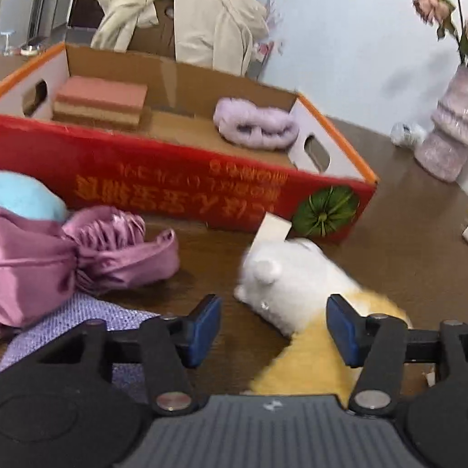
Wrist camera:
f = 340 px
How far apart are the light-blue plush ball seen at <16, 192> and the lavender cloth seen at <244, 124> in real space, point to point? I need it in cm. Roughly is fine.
Straight line: 28 centimetres.
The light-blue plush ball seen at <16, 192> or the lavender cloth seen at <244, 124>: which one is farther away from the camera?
That's the lavender cloth.
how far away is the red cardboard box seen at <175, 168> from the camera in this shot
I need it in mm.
About 223 millimetres.
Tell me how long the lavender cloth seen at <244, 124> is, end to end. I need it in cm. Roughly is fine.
It comes to about 11 centimetres.
